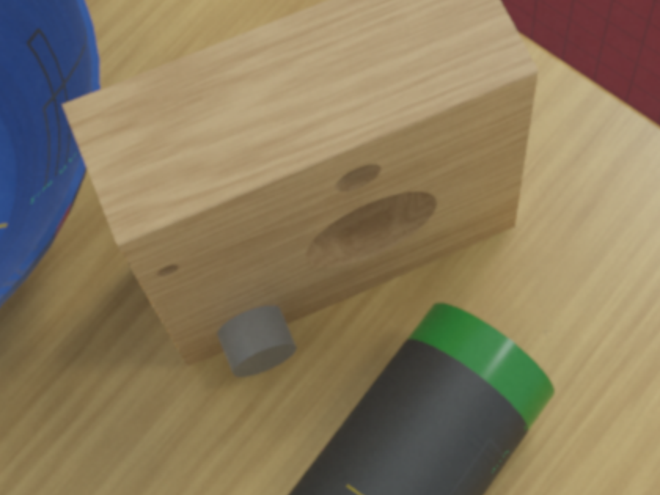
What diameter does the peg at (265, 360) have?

2 cm.

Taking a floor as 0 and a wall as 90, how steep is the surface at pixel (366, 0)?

0 deg.

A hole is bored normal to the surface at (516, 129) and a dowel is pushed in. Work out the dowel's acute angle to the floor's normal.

90 deg.

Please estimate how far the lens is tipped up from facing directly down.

21 deg.

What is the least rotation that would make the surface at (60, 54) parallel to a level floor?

59 deg.

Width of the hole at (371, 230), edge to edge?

4 cm.

